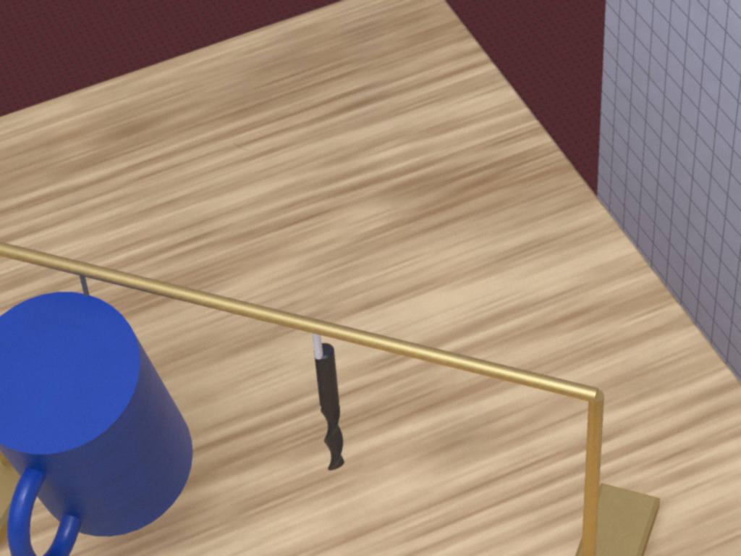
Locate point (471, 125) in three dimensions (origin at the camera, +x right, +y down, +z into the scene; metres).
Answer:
(0.059, -0.089, 1.195)

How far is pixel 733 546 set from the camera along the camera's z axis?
3.244 feet

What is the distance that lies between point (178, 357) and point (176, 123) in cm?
18.1

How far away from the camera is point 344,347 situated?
108.6 cm

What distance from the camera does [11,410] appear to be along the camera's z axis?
88.0 centimetres

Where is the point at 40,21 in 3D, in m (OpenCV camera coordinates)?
(-0.441, -0.343, 2.731)

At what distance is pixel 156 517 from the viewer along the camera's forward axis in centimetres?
95.7

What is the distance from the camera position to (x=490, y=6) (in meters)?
2.705

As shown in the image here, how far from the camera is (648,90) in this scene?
4.546ft

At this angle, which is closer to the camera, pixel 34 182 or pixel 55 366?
pixel 55 366

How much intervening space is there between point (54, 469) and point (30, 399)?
0.032 m

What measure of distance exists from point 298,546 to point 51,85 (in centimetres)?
172.7

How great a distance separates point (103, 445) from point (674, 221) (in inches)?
25.44

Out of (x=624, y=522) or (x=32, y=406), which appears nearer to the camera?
(x=32, y=406)

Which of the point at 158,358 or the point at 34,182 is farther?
the point at 34,182

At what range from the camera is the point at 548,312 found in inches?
43.13

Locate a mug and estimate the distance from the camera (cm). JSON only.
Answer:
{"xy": [85, 422], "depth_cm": 87.2}

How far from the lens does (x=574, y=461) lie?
3.373 ft
